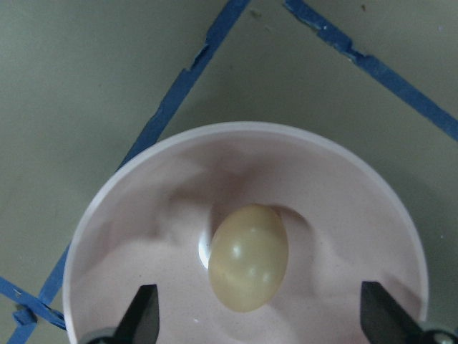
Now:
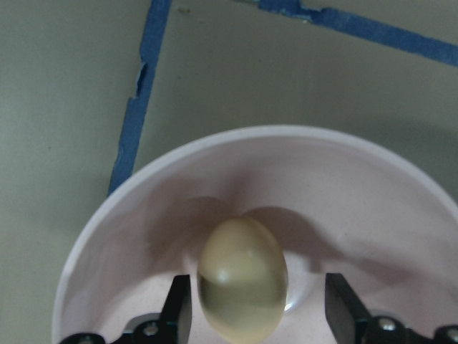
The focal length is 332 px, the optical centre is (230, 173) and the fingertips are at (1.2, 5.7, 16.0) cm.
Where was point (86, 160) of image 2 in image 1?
[127, 107]
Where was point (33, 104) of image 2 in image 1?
[100, 42]
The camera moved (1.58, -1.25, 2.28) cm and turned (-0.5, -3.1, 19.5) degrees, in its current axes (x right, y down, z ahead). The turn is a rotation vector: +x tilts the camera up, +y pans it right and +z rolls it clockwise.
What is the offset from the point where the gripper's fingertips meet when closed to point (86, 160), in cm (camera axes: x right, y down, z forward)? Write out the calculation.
In image 1: (127, 107)
Lens distortion: small
Corrected for the turn = (127, 107) rotated by (0.5, 3.1, -19.5) degrees = (130, 140)
Parallax in x = 130 − 86 = 44 px
Pixels from centre = 130 − 230 = -100 px
Depth = (focal length × move right − pixels from centre × move ahead) ÷ parallax = (332 × 1.58 − (-100) × 2.28) ÷ 44 = (524.56 − (-228)) ÷ 44 = 752.56 ÷ 44 = 17.1 cm
Right of the camera = (x − centre x) × depth ÷ focal length = (86 − 230) × 17.1 ÷ 332 = -7.4 cm
Down from the camera = (y − centre y) × depth ÷ focal length = (160 − 173) × 17.1 ÷ 332 = -0.7 cm
Offset = (right, down, depth) − fingertips = (-7.4, -0.7, 17.1) − (1.2, 5.7, 16.0) = (-8.6, -6.4, 1.1) cm
Between the fingers? no
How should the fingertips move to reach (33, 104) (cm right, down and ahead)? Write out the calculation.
In image 1: (100, 42)
Lens distortion: small
Corrected for the turn = (100, 42) rotated by (0.5, 3.1, -19.5) degrees = (84, 89)
Parallax in x = 84 − 33 = 51 px
Pixels from centre = 84 − 230 = -146 px
Depth = (focal length × move right − pixels from centre × move ahead) ÷ parallax = (332 × 1.58 − (-146) × 2.28) ÷ 51 = (524.56 − (-332.88)) ÷ 51 = 857.44 ÷ 51 = 16.8 cm
Right of the camera = (x − centre x) × depth ÷ focal length = (33 − 230) × 16.8 ÷ 332 = -10.0 cm
Down from the camera = (y − centre y) × depth ÷ focal length = (104 − 173) × 16.8 ÷ 332 = -3.5 cm
Offset = (right, down, depth) − fingertips = (-10.0, -3.5, 16.8) − (1.2, 5.7, 16.0) = (-11.2, -9.2, 0.8) cm
Between the fingers? no
